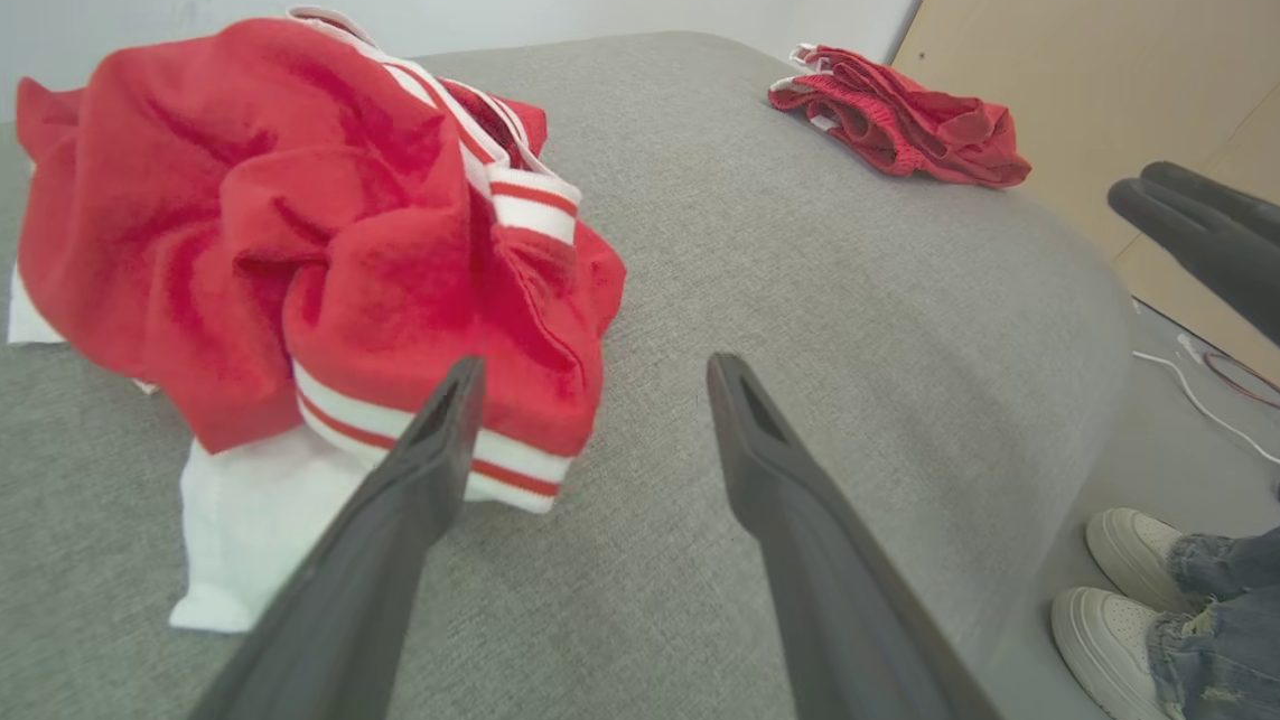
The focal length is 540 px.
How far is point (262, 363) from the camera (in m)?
0.121
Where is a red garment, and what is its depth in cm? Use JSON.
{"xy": [916, 129], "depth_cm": 36.1}
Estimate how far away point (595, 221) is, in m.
0.266
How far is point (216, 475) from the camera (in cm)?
13.0
